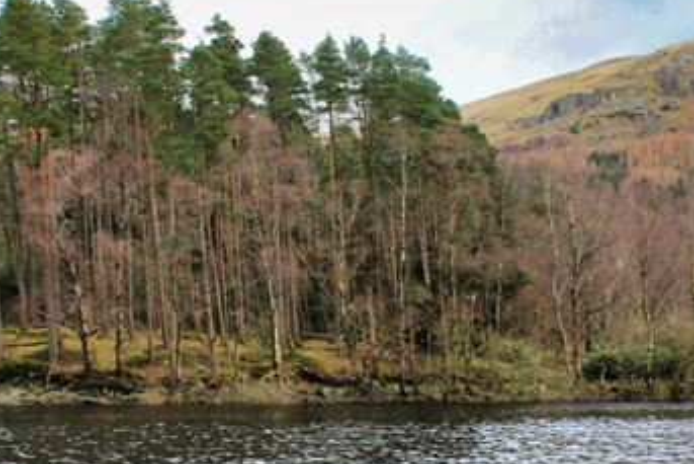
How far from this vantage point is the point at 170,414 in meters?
56.9

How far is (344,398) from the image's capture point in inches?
2812

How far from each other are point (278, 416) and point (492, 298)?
93.6 feet

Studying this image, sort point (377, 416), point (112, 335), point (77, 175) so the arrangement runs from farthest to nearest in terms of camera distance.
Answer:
point (112, 335), point (77, 175), point (377, 416)

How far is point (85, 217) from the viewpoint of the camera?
234ft

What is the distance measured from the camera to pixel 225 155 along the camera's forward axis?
72.7m

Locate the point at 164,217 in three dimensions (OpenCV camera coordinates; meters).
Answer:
(-13.71, -1.02, 75.30)

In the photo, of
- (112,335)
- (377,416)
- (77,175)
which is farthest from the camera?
(112,335)

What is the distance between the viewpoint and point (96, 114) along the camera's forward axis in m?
77.4

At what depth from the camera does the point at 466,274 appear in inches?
3038

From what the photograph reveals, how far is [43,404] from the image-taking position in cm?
6596

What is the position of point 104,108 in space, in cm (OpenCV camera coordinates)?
(-1792, -905, 7412)

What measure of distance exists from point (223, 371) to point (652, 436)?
35.6m

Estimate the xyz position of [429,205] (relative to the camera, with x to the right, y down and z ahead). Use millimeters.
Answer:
(6413, -1979, 78136)

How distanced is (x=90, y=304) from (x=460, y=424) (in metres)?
32.5

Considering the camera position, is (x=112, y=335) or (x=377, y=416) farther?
(x=112, y=335)

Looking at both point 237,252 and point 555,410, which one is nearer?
point 555,410

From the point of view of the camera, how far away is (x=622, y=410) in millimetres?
62446

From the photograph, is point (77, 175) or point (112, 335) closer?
point (77, 175)

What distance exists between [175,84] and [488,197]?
26299mm

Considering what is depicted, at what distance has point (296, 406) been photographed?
6579 centimetres

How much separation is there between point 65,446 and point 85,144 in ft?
127

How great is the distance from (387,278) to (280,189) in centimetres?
1278
